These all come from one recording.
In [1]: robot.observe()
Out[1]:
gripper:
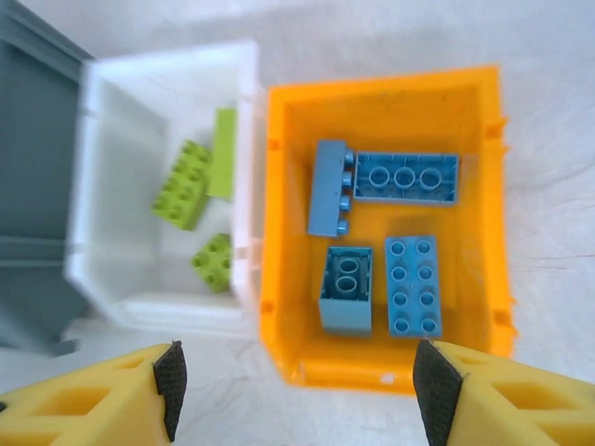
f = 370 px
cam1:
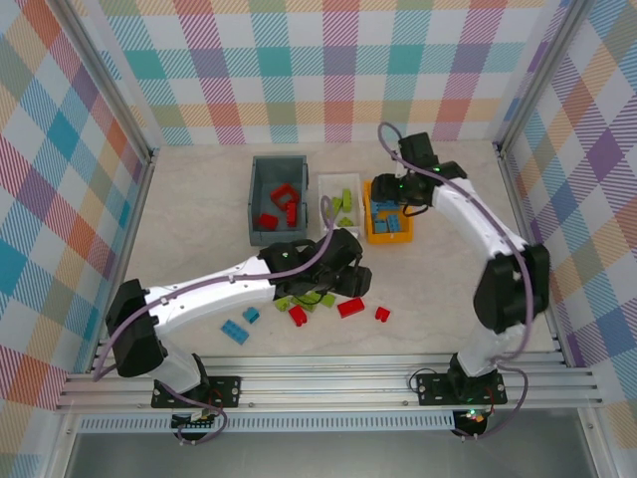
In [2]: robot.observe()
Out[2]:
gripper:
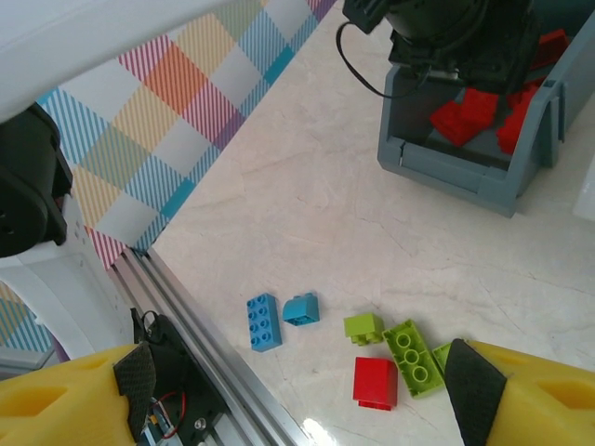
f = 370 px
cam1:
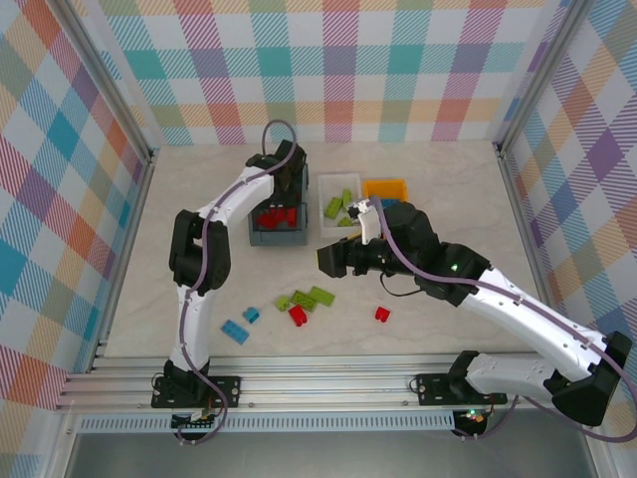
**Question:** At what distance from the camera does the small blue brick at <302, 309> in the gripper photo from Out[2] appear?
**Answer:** 41 cm

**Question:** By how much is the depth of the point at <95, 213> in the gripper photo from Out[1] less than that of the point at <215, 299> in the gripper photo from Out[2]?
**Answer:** 28 cm

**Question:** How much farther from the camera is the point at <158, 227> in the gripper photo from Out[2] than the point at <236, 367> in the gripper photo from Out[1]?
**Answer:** 47 cm

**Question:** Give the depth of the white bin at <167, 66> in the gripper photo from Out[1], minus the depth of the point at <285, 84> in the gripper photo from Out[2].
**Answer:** -44 cm

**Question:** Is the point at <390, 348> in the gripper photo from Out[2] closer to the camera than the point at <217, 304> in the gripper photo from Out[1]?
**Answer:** nope

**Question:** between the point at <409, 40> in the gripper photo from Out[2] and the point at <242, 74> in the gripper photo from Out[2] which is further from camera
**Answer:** the point at <242, 74> in the gripper photo from Out[2]

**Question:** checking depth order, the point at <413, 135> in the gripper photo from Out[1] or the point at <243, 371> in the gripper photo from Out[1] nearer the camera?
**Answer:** the point at <413, 135> in the gripper photo from Out[1]

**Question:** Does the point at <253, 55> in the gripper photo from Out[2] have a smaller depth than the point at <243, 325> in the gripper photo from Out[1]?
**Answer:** nope

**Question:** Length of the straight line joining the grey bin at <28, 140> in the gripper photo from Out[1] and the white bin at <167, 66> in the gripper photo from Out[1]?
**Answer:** 11 cm

